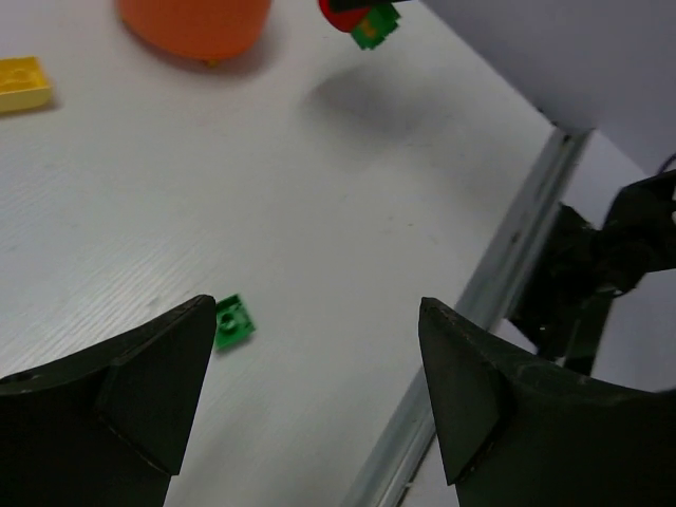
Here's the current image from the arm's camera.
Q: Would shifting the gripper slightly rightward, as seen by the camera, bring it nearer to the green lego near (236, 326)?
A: no
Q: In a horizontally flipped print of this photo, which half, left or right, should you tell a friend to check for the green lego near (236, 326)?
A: right
